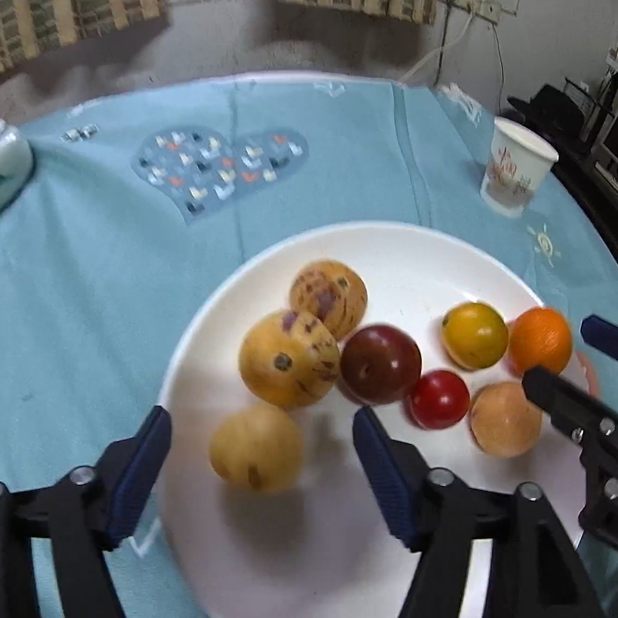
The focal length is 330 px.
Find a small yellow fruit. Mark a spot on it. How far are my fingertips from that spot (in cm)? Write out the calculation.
Where the fingertips would meet: pixel (259, 410), depth ≈ 13.1 cm
Small yellow fruit: pixel (257, 448), depth ≈ 11.8 cm
Forward = object depth - fingertip depth = 11.8 - 13.1 = -1.3 cm
Right of the fingertips ≈ -0.1 cm
Down from the fingertips ≈ 1.2 cm
Total distance = sqrt(forward^2 + right^2 + down^2) = sqrt((-1.3)^2 + (-0.1)^2 + 1.2^2) = 1.8 cm
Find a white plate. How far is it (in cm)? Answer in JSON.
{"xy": [314, 602], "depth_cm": 11.2}
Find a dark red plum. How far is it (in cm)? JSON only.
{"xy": [379, 363], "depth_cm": 14.1}
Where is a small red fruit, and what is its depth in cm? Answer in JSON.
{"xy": [439, 399], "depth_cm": 14.0}
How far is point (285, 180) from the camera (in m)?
0.26
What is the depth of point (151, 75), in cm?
68.6
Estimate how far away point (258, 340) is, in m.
0.15
